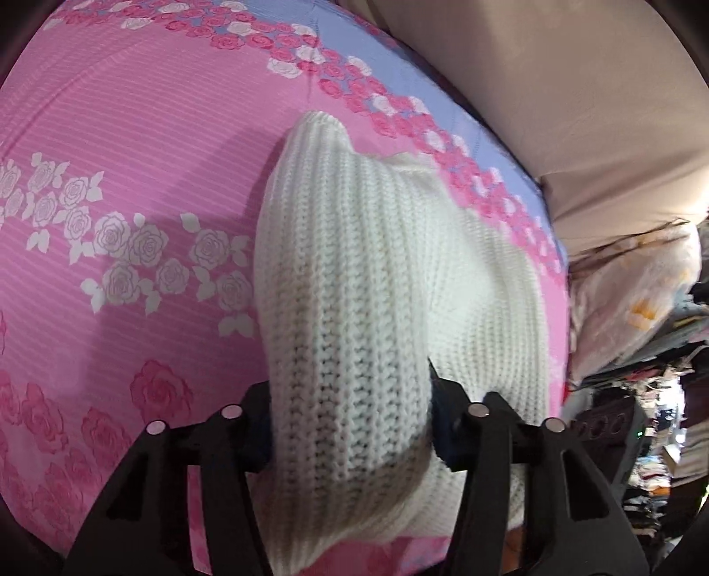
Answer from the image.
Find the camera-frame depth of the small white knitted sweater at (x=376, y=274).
The depth is 10.1 cm.
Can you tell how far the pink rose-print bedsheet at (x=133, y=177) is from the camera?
About 11.8 cm.
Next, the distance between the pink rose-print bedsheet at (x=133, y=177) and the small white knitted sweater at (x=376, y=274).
Just about 15.9 cm.
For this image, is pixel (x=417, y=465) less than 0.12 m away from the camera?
Yep.
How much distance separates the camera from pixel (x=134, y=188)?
Its depth is about 11.8 cm.
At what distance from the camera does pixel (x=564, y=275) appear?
The depth is 56.0 cm.
